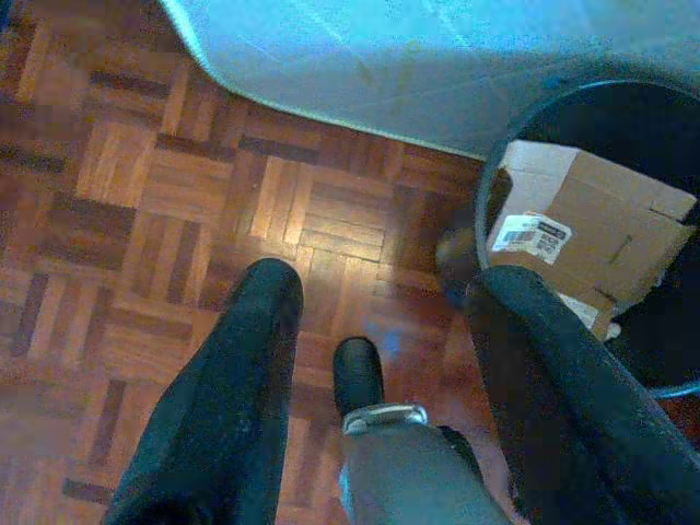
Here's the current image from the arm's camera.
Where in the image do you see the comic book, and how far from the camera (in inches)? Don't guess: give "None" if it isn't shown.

None

Give a pixel on a white label, and its distance along the optical axis in inches. Don't guess: give "None" if it isn't shown.

(528, 233), 21 inches

So how far away from us is point (111, 28) in this picture? (Unit: inches)

About 27 inches.

Guess how far point (404, 311) is from the lens. (Unit: inches)

Approximately 26 inches.

Locate the parquet floor with one point. Don't guess: give "None" if it isn't shown.

(164, 197)

